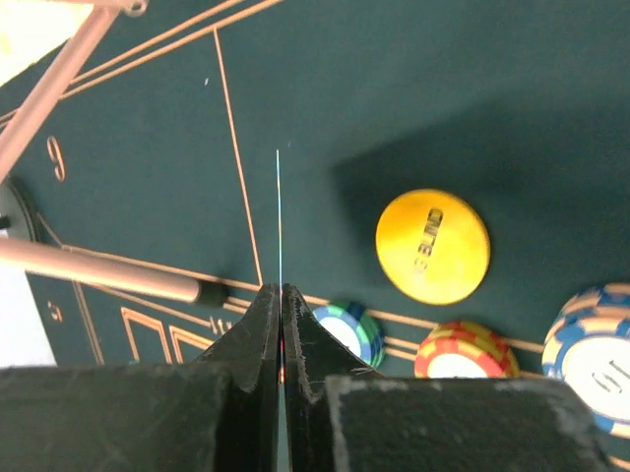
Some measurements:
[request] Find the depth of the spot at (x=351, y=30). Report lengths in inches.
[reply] 7.0 inches
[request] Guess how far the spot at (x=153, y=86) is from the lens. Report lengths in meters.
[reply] 0.276 meters
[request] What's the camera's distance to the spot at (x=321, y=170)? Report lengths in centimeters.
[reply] 20.8 centimeters
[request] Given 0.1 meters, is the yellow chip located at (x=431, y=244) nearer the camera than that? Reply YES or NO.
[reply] NO
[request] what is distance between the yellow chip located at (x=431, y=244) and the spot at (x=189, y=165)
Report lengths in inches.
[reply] 6.7 inches
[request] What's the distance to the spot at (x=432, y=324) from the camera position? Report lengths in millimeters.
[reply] 193 millimeters
